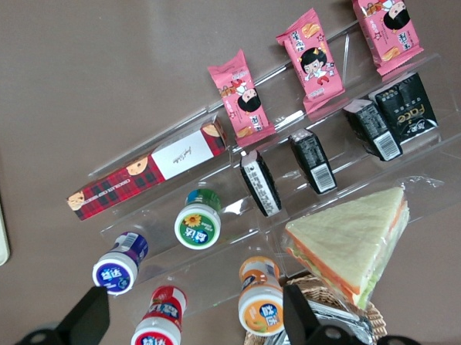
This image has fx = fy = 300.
The left/right gap between the gripper fingers and the plaid biscuit box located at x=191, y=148 measures 0.025 metres left.
The forward distance from the fingertips along the tool axis to the wicker basket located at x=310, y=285 is 0.337 metres.
The straight-line distance between the gripper tips and the sandwich located at x=345, y=242 is 0.202 metres.
Along the gripper's pointing direction, the plaid biscuit box lies ahead of the fingertips by 0.242 metres.
